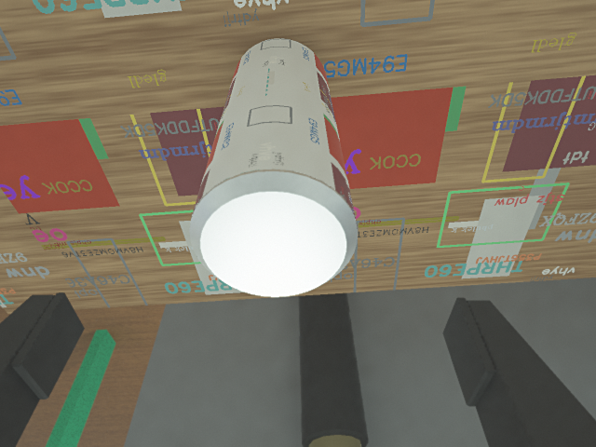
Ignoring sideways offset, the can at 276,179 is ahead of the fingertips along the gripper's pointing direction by 2.5 cm.
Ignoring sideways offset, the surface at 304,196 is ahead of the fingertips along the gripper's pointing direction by 2.3 cm.
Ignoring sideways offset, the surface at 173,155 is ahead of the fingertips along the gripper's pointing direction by 15.6 cm.
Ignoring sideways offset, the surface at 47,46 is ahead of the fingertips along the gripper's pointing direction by 15.3 cm.
